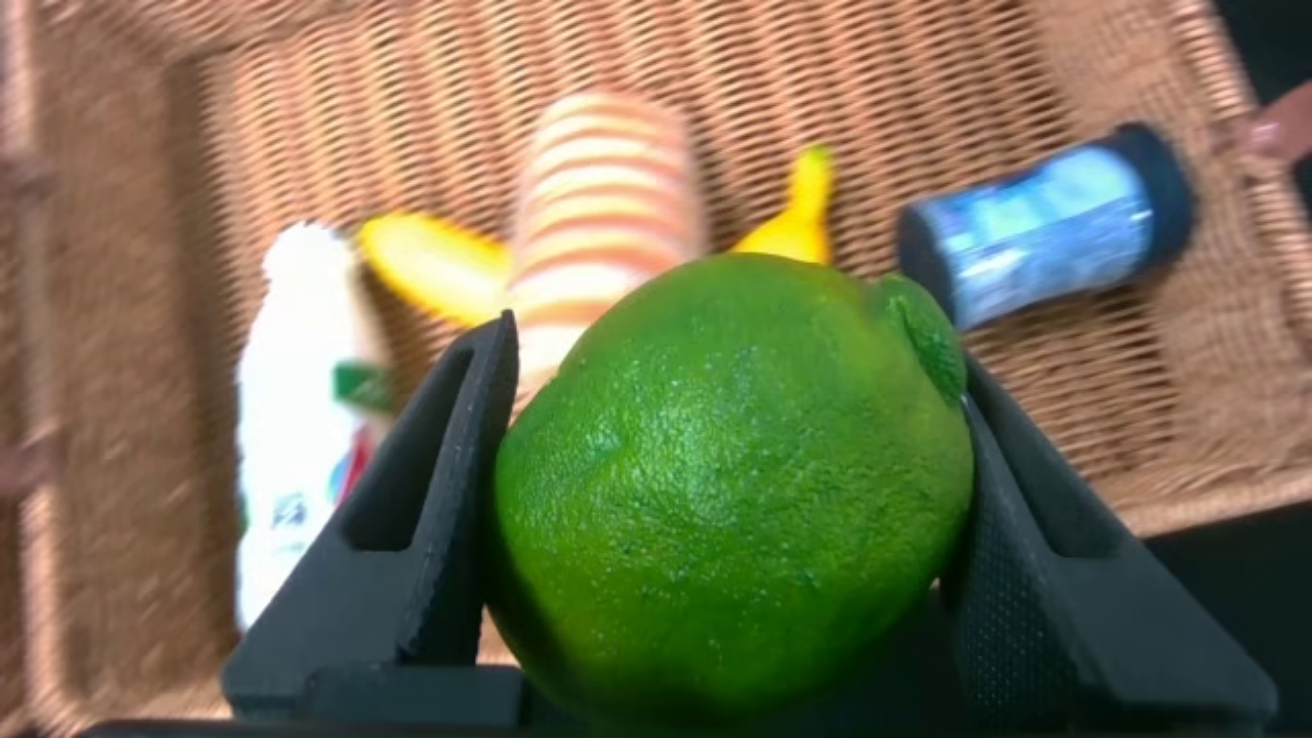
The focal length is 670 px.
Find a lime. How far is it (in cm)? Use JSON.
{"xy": [726, 493], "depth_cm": 8.1}
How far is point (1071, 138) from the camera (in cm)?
26.2
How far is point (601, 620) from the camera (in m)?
0.085
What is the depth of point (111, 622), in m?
0.226
